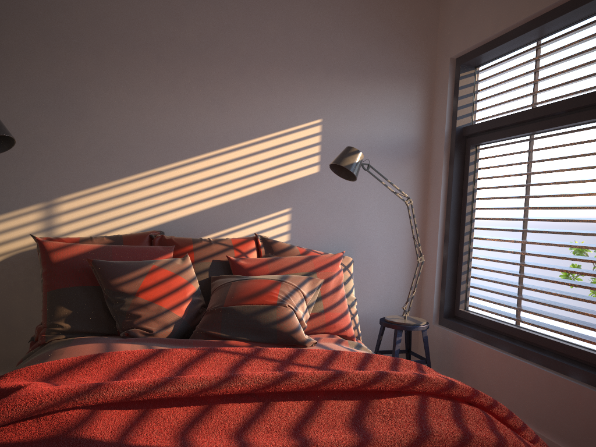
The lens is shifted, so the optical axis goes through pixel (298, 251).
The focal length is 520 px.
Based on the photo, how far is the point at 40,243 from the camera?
2784mm

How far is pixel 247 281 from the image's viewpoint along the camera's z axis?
9.16ft

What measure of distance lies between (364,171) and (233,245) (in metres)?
1.17

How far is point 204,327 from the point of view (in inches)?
102

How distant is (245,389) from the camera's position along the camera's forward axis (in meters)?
1.61

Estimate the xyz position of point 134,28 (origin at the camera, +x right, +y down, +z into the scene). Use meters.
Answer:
(-1.05, -1.43, 3.31)

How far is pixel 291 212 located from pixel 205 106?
92 cm

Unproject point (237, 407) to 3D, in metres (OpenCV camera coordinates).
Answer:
(-0.19, 0.49, 1.63)

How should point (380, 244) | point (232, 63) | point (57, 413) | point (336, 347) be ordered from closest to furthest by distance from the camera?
point (57, 413), point (336, 347), point (232, 63), point (380, 244)

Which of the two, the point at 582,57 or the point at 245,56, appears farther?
the point at 245,56

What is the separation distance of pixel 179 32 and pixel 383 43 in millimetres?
1455

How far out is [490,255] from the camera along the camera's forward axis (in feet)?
11.4

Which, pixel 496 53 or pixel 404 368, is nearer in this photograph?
pixel 404 368

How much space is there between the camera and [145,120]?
3365 mm

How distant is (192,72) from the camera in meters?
3.42

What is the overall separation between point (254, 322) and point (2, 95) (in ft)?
7.00

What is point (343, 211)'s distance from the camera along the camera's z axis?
12.4ft

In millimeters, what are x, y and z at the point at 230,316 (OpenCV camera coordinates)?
(-339, 325, 2578)

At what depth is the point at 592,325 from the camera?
2.64 meters

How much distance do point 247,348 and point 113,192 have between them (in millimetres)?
1844

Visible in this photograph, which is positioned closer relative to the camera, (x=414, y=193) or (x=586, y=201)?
(x=586, y=201)

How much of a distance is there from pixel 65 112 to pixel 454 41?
2.67 metres

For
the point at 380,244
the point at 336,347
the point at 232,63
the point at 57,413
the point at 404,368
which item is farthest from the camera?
the point at 380,244
